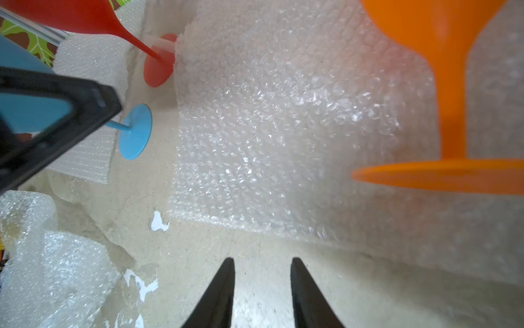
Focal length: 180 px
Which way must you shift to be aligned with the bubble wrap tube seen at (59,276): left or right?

left

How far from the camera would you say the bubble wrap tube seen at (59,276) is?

around 0.257 meters

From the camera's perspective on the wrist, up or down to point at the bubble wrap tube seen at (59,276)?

down

